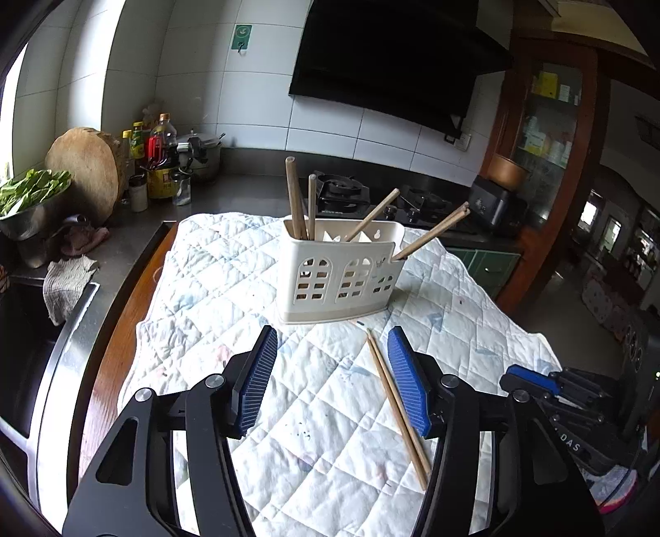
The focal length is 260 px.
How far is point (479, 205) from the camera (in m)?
1.101
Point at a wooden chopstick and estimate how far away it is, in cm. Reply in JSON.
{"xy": [392, 194], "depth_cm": 28.0}
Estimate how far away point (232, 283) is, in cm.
42.5
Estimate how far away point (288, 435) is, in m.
0.233
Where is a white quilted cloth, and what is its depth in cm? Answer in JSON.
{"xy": [324, 463], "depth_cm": 21.3}
